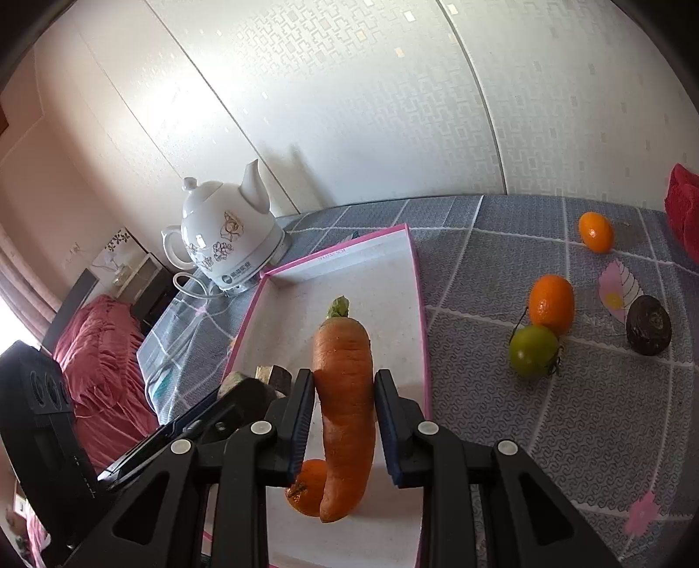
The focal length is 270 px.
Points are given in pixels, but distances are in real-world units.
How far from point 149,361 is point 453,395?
1.827 feet

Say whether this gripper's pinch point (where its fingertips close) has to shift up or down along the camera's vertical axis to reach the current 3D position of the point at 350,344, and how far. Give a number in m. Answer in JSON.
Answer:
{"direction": "up", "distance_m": 0.019}

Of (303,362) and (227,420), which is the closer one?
(227,420)

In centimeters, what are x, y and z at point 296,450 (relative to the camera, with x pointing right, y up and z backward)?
(-1.4, -4.5, -7.4)

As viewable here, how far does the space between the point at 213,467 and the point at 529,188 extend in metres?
0.362

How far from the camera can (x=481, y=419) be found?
0.458ft

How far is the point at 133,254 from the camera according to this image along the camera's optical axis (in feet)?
6.154

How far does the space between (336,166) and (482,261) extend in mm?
271

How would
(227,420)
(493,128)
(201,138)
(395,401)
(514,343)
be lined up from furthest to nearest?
1. (201,138)
2. (493,128)
3. (514,343)
4. (227,420)
5. (395,401)

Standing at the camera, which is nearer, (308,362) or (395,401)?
(395,401)

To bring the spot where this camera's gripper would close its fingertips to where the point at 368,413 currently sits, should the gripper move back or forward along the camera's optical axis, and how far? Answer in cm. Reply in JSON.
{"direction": "back", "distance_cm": 2.3}

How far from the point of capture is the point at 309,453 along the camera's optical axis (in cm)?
17.7

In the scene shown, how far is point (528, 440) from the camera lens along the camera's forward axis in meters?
0.115

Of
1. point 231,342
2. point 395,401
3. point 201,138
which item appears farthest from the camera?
point 201,138

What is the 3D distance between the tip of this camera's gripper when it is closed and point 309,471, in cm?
6.5

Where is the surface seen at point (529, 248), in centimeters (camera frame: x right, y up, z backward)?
(16.9, 5.2, -19.8)

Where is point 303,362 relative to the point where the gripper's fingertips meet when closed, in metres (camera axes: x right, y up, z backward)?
(-0.037, -0.016, -0.111)

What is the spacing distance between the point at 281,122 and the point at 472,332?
1.302 feet

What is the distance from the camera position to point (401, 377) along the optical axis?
0.186 meters

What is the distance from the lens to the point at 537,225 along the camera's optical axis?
0.679ft

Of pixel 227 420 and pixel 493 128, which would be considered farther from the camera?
pixel 493 128

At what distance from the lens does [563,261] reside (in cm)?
17.0

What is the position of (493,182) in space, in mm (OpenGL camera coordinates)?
(181, 149, -264)

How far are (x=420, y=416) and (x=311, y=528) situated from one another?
0.133m

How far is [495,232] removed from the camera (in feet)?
0.753

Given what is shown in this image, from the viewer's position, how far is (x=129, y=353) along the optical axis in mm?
906

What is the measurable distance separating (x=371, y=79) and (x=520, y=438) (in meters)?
0.365
